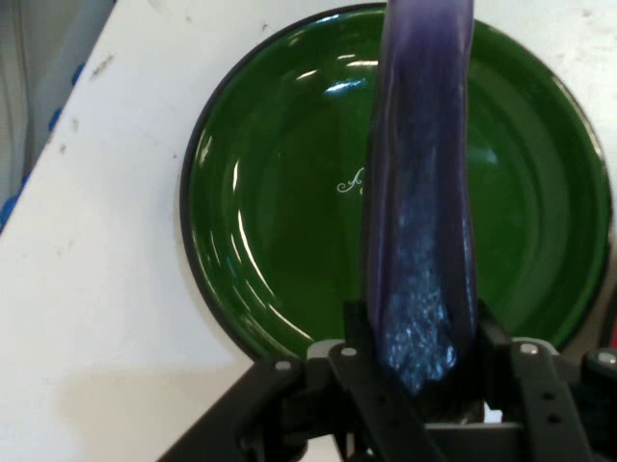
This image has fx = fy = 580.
> the depth at the green plate @ [260, 220]? Don't use digits.
Thirty-two centimetres
> Checking: how far is the eggplant @ [418, 211] from my camera right now? Don't use digits.
Sixteen centimetres
> Could you figure out which of the point at [145, 385] and the point at [201, 439] is farther away?
The point at [145, 385]
> So how far away from us is the point at [581, 80] in this picture? Don't use digits.
Thirty-five centimetres
> Which has more distance from the camera: the point at [401, 193] or the point at [196, 273]?
The point at [196, 273]
> How far is the point at [556, 102] from me, looking through this camera? Don't use digits.
Thirty-one centimetres
> Depth estimate for the point at [334, 269], please. Don't use digits.
Thirty-one centimetres
